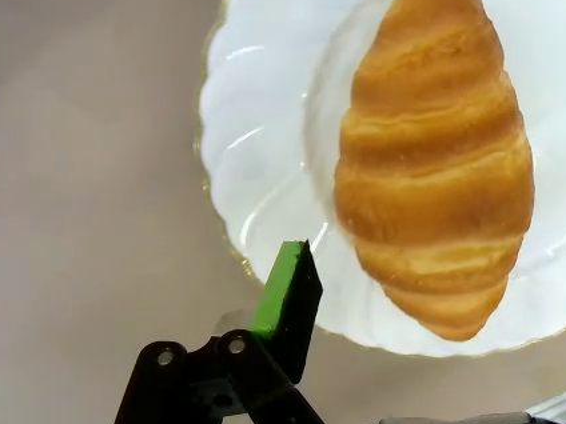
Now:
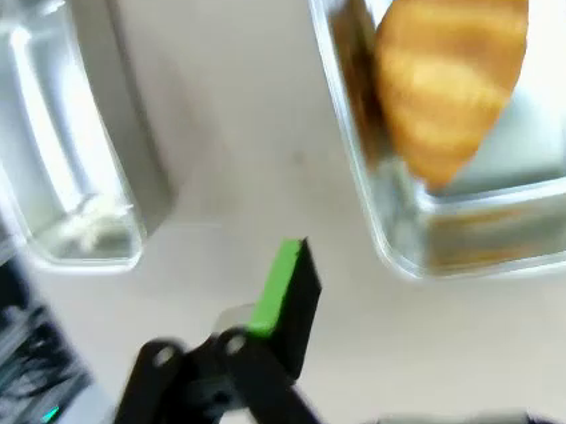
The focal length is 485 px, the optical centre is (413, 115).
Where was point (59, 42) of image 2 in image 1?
out of view
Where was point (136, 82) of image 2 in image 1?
out of view
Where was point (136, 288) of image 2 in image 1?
out of view
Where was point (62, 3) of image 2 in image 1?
out of view
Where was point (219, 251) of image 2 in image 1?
out of view
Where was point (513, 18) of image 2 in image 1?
moved
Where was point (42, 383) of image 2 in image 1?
out of view
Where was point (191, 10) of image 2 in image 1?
out of view
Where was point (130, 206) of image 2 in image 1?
out of view
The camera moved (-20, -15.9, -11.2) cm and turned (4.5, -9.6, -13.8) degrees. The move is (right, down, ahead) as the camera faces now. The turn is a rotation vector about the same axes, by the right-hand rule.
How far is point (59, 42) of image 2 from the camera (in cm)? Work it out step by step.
Same point in image 1: out of view, so can't triangulate
Estimated depth ≈ 26.7 cm
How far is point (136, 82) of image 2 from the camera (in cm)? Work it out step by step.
Same point in image 1: out of view, so can't triangulate
Estimated depth ≈ 27.1 cm
